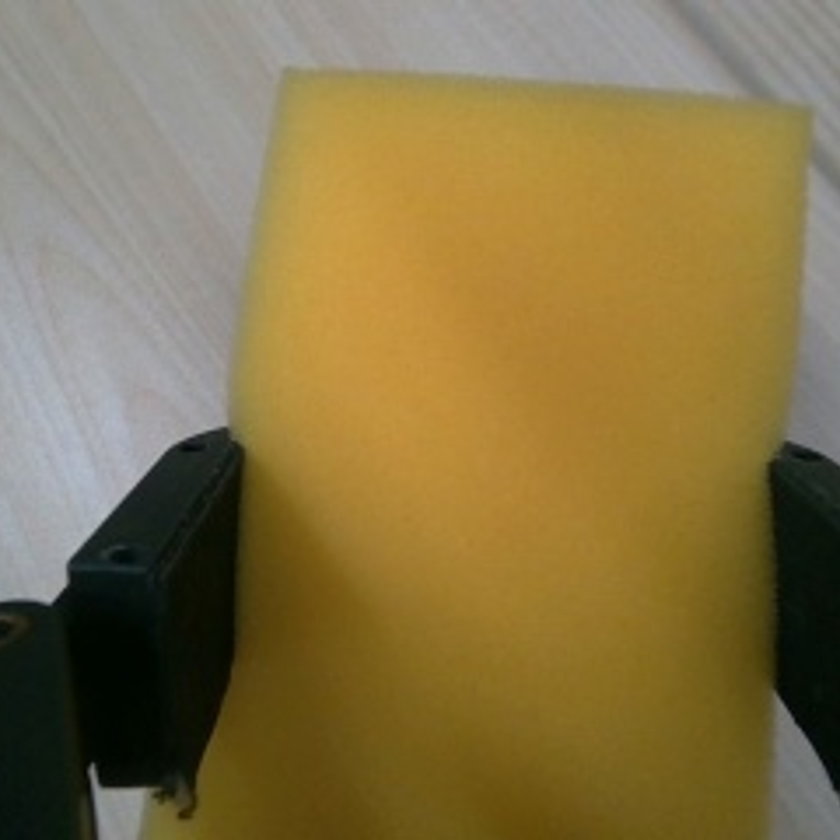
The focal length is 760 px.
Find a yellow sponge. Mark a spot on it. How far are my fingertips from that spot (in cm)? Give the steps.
Where the fingertips would meet: pixel (471, 464), depth ~ 11.2 cm
Yellow sponge: pixel (523, 288), depth ~ 8.2 cm
Forward = object depth - fingertip depth = 8.2 - 11.2 = -3.0 cm
Right of the fingertips ~ 0.3 cm
Down from the fingertips ~ -2.1 cm
Distance = sqrt(forward**2 + right**2 + down**2) = sqrt((-3.0)**2 + 0.3**2 + (-2.1)**2) = 3.7 cm
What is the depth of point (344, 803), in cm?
8.2
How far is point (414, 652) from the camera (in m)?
0.081
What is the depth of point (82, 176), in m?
0.185
